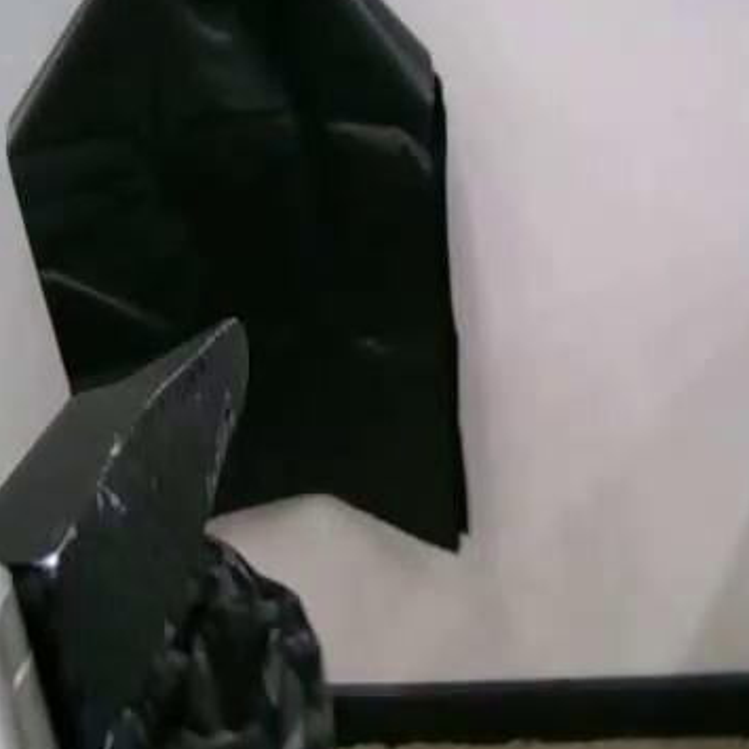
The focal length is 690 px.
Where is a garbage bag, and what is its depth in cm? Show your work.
Location: (226, 136)
Edge pixels: (20, 199), (443, 175)
Apparent span = √((443 - 20)² + (199 - 175)²) = 424 px
True span ≈ 28.3 cm
Depth = focal length × true span / apparent span = 690 × 28.3 / 424 = 46.1 cm
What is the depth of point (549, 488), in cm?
55.7
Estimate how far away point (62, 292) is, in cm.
47.4
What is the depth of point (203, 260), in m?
0.493
